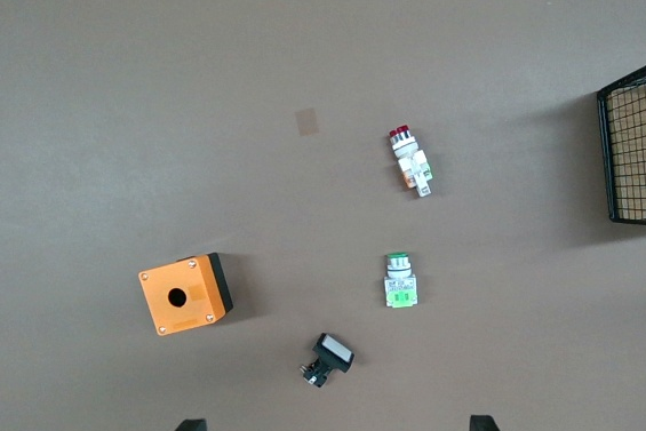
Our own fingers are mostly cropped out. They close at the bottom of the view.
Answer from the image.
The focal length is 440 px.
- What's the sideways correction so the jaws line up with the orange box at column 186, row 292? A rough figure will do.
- Roughly 8 in to the left for the orange box.
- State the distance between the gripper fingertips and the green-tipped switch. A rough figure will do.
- Distance is 15 in.
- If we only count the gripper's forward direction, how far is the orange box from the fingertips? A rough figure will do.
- Close to 13 in.
